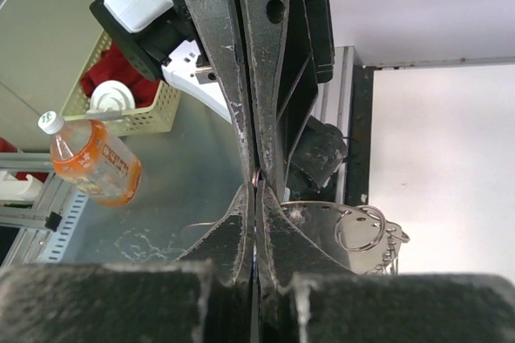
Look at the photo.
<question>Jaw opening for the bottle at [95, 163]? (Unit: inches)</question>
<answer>About 3.9 in.</answer>
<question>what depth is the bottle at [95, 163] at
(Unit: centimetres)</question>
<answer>About 56.5 cm.</answer>
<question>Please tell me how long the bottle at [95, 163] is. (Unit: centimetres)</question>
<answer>About 19.3 cm.</answer>
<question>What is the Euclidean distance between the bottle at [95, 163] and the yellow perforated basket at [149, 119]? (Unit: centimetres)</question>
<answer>About 16.1 cm.</answer>
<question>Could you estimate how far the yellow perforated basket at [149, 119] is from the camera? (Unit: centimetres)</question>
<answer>About 70.0 cm.</answer>
